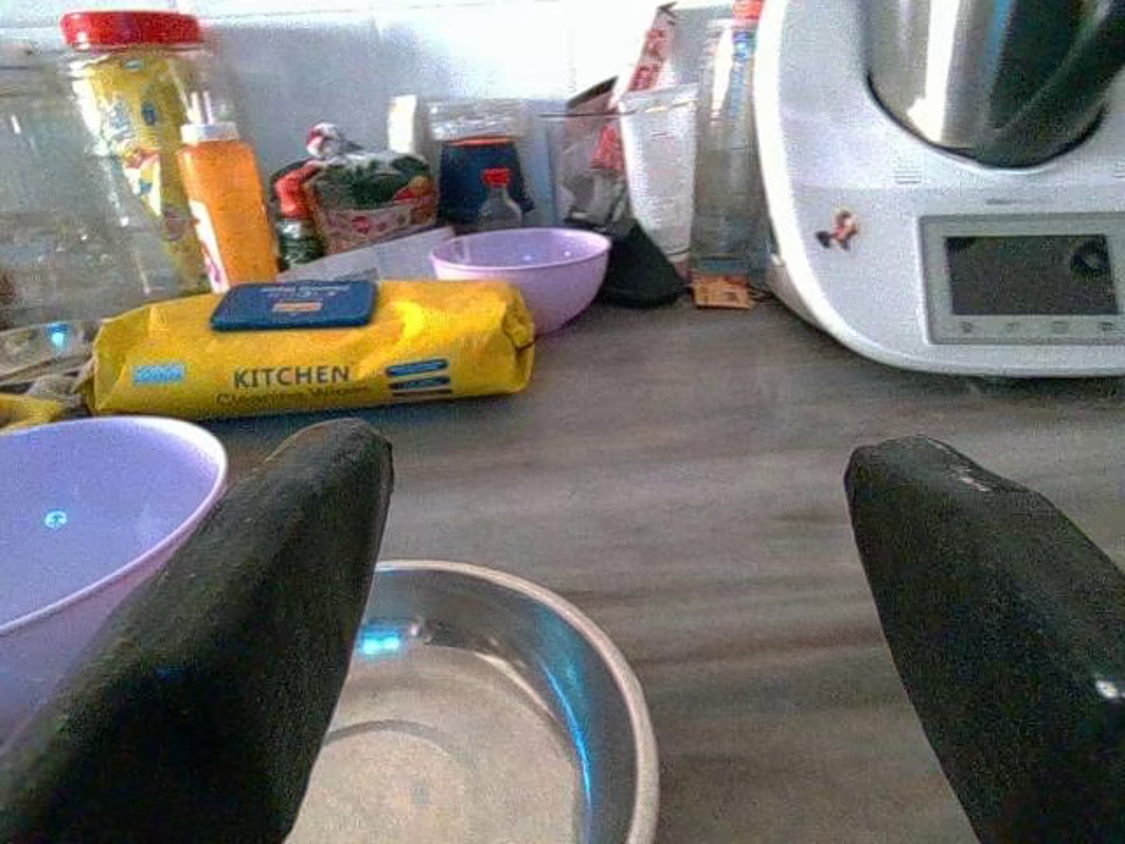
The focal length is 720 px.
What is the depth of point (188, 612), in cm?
5.7
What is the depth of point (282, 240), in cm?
57.1
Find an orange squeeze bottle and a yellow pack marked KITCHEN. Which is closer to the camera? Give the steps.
Orange squeeze bottle: pixel (229, 203), depth ~ 51.1 cm
Yellow pack marked KITCHEN: pixel (317, 352), depth ~ 38.9 cm
Comparison: 38.9 < 51.1
Closer: yellow pack marked KITCHEN
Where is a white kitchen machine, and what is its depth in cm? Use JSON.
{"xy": [950, 192], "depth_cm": 42.4}
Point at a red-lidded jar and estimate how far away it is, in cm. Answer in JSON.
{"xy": [132, 97], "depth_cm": 59.6}
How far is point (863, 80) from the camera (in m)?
0.46
